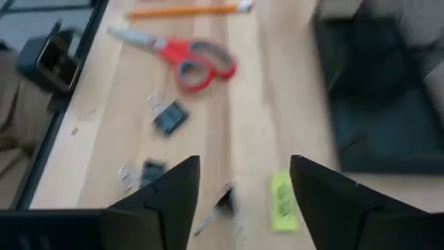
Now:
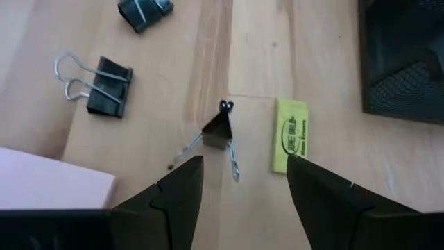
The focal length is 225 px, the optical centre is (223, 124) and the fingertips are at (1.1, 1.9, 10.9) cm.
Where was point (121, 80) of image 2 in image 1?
[158, 173]
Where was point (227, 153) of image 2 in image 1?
[234, 221]
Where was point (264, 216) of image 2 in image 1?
out of view
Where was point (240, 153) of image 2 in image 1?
[245, 219]
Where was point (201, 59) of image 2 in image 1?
[212, 148]
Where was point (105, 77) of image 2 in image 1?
[148, 173]
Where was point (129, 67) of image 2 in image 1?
[162, 162]
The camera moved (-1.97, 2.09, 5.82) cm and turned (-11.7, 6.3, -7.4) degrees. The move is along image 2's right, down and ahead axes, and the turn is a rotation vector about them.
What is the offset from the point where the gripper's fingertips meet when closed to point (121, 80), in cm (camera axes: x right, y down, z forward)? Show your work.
Same point in image 1: (158, 173)
Lens distortion: small
Corrected for the turn = (158, 173) rotated by (11.7, -6.3, 7.4) degrees = (129, 117)
Shift in y = 117 - 80 = 37 px
Pixels from centre = 117 - 124 = -7 px
Depth = (focal length · move down - pixels from centre · move ahead) / shift = (225 · 2.09 - (-7) · 5.82) / 37 = (470.25 - (-40.74)) / 37 = 510.99 / 37 = 13.8 cm
Right of the camera = (x - centre x) · depth / focal length = (121 - 223) · 13.8 / 225 = -6.3 cm
Down from the camera = (y - centre y) · depth / focal length = (80 - 124) · 13.8 / 225 = -2.7 cm
Offset = (right, down, depth) - fingertips = (-6.3, -2.7, 13.8) - (1.1, 1.9, 10.9) = (-7.4, -4.6, 2.9) cm
If I closed now, would that point be between the fingertips? no
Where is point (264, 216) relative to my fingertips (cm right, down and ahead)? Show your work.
Same point in image 1: out of view, so can't triangulate
Estimated depth ≈ 13.0 cm
Right of the camera = (x - centre x) · depth / focal length = (264 - 223) · 13.0 / 225 = 2.4 cm
Down from the camera = (y - centre y) · depth / focal length = (216 - 124) · 13.0 / 225 = 5.3 cm
Offset = (right, down, depth) - fingertips = (2.4, 5.3, 13.0) - (1.1, 1.9, 10.9) = (1.3, 3.4, 2.1) cm
If I closed now, would that point be between the fingertips? no
